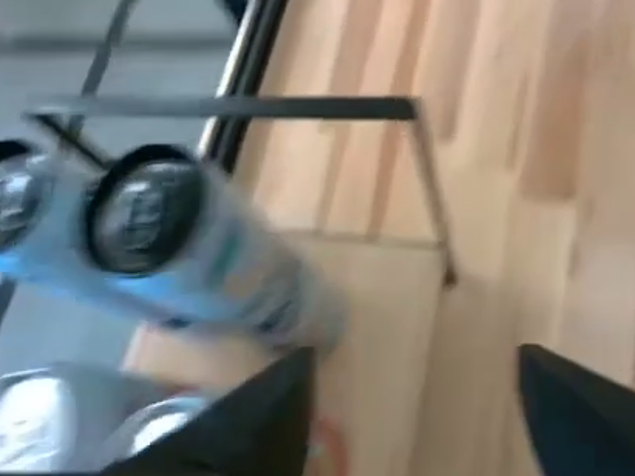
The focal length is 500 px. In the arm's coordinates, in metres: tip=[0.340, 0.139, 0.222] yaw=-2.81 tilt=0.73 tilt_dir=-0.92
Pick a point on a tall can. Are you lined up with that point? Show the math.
Tall can: at (178, 238)
Going straight down, the gripper lands at: (491, 427)
Gap right in the picture ≈ -0.087 m
Gap up in the picture ≈ 0.052 m
Picture right, in the arm's axes = (cos(yaw), sin(yaw)) = (cos(-2.81), sin(-2.81)) = (-0.946, -0.326)
Picture up, in the arm's axes = (-sin(yaw), cos(yaw)) = (0.326, -0.946)
Move = gap right × picture right + gap up × picture up = -0.087 × (-0.946, -0.326) + 0.052 × (0.326, -0.946) = (0.099, -0.021) m
Target = tip + move = (0.340, 0.139) + (0.099, -0.021) = (0.439, 0.118) m
Distance to move = √(0.099² + (-0.021)²) = 0.101 m
Lined up (within 0.02 m)? 0.101 ≥ 0.02, so no
